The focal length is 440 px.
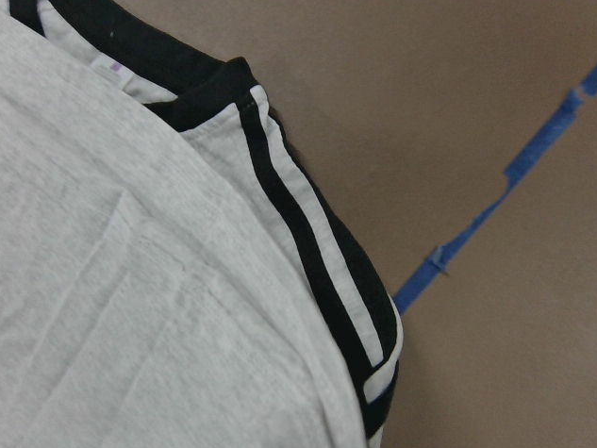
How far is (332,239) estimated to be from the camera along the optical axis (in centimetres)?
23.6

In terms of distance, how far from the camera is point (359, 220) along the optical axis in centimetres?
24.6

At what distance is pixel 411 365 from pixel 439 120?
5.40 inches

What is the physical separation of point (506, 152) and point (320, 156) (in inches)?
4.04

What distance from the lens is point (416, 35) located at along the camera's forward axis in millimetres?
247

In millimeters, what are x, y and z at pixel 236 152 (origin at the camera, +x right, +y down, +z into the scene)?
(-35, -40, 246)

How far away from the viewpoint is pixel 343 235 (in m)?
0.237

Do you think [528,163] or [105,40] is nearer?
[528,163]

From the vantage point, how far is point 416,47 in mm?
247

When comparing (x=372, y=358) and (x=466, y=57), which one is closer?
(x=372, y=358)

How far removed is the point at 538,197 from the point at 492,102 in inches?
2.28

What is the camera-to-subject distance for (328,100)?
251 millimetres

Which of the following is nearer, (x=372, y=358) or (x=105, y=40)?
(x=372, y=358)

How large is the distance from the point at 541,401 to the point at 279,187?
183 millimetres

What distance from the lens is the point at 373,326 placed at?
0.225 m

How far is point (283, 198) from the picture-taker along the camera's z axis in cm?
24.2

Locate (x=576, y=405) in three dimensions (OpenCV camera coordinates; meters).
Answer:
(0.148, 0.096, 0.231)

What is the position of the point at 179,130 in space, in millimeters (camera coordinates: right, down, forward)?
(-68, -53, 248)

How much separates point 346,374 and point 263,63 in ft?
0.586

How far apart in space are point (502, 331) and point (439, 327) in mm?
33

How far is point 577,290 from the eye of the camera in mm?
232
